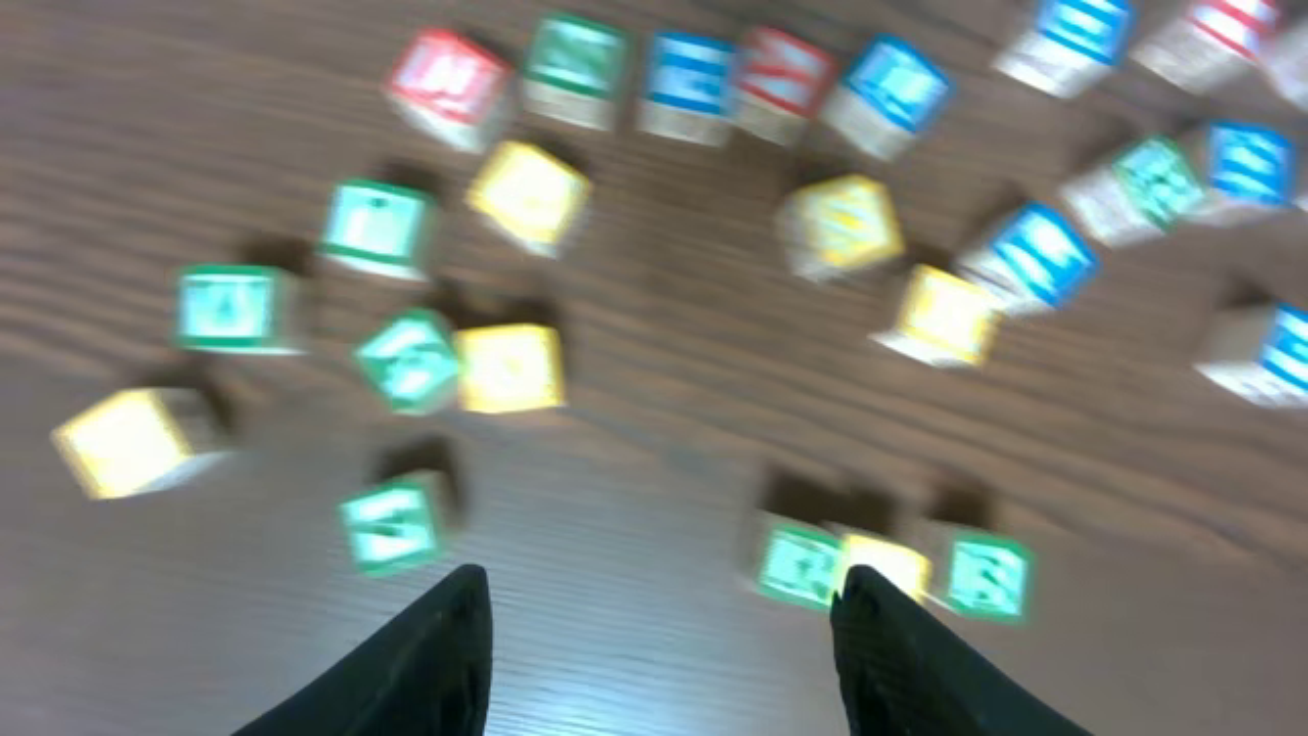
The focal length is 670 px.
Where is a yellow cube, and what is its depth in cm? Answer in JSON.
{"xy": [511, 350], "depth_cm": 24.9}
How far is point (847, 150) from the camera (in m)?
0.296
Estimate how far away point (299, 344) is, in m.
0.269
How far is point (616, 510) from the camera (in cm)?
27.9
